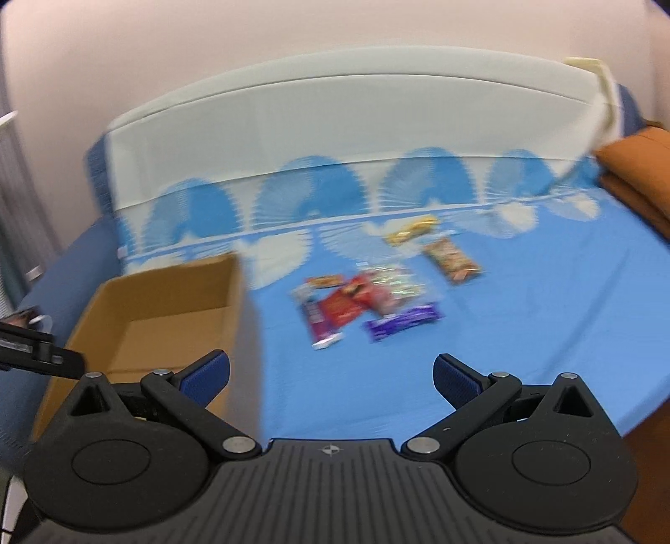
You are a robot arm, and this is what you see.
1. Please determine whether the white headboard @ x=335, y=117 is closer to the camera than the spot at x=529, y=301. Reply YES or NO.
NO.
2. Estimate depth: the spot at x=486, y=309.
That's 0.524 meters.
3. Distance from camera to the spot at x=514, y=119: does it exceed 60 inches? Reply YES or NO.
NO.
